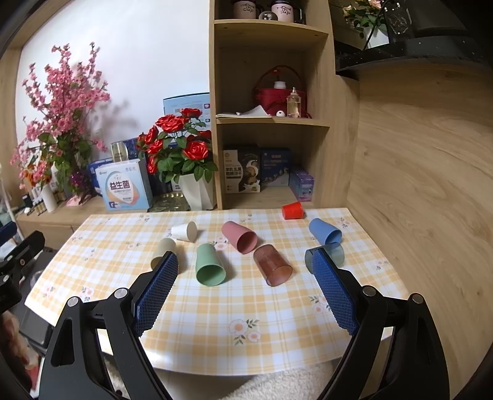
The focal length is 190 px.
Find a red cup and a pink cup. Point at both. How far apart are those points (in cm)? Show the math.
Red cup: at (291, 211), depth: about 67.1 cm
Pink cup: at (237, 234), depth: about 52.2 cm
Gap across the image: about 19.9 cm
Depth gap = 67.1 - 52.2 = 14.9 cm
Total distance = sqrt(gap across the image^2 + depth gap^2) = sqrt(19.9^2 + 14.9^2) = 24.9 cm
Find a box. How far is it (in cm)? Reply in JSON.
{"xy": [124, 181], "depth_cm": 76.1}
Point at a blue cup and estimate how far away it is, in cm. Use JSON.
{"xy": [326, 232], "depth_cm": 52.2}
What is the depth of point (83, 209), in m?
0.851
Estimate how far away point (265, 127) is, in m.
0.930
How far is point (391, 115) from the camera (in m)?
0.402
